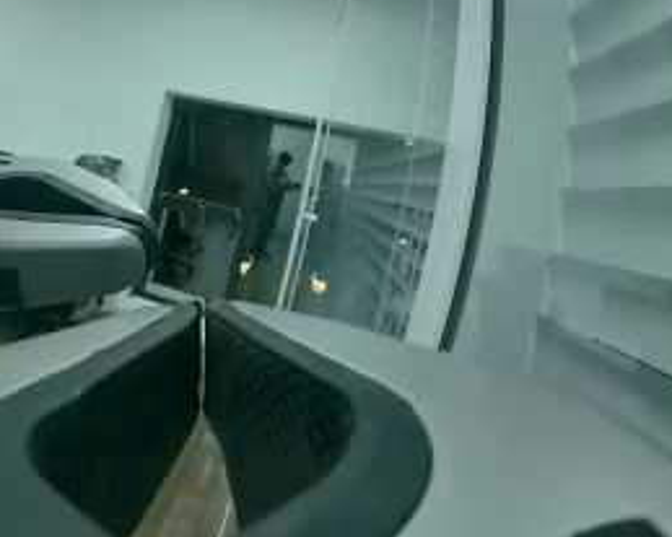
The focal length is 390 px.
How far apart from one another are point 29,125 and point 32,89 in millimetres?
343

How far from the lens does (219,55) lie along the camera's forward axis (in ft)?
8.85

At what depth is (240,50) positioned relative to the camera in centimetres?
271.2

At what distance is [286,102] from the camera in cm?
287.9

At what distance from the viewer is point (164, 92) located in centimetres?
270.1

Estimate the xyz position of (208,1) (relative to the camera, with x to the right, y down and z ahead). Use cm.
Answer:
(-94.7, -213.4, 255.4)

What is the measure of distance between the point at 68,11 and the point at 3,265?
3.77 metres

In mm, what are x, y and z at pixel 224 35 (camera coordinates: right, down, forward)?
(-823, -1831, 2657)

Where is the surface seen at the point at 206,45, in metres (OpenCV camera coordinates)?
(-0.979, -1.749, 2.657)

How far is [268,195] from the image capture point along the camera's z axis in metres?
3.13

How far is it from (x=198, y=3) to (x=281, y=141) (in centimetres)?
137.6

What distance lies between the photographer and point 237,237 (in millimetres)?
3186

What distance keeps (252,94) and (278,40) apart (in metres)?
0.50

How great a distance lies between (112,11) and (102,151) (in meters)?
1.27

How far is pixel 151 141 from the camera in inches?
109.88

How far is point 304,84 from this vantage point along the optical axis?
2.86 metres

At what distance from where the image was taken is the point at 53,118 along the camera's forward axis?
8.459 feet
